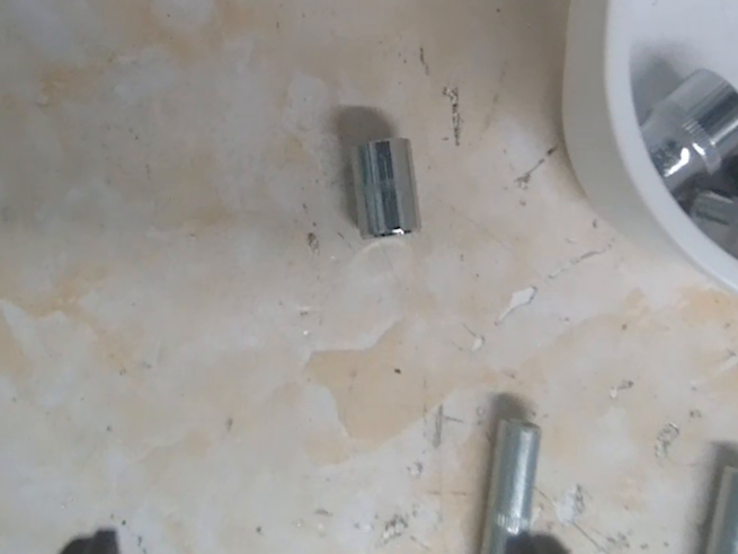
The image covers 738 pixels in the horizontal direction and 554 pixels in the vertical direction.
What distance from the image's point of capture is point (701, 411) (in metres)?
0.236

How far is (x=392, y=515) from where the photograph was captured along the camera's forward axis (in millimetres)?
230

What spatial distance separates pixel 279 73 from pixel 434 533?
0.432ft

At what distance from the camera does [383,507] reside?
9.03 inches

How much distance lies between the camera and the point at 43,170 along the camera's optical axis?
0.217 meters

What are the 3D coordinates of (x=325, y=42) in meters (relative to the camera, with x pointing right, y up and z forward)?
(-0.014, 0.067, 0.221)

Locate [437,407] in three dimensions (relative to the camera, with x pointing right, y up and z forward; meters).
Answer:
(0.019, -0.033, 0.229)

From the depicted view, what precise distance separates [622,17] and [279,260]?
0.113 metres

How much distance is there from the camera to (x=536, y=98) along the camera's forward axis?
22.7 centimetres

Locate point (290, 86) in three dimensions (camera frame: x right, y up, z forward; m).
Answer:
(-0.025, 0.054, 0.221)

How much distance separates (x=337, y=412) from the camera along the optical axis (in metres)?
0.227

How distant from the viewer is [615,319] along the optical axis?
0.232m

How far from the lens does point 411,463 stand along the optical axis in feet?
0.753

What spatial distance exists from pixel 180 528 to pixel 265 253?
76mm

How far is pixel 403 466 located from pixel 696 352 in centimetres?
9.2

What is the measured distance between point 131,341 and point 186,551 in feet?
0.186

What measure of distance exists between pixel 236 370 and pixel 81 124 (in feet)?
0.268

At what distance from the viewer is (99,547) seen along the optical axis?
93mm
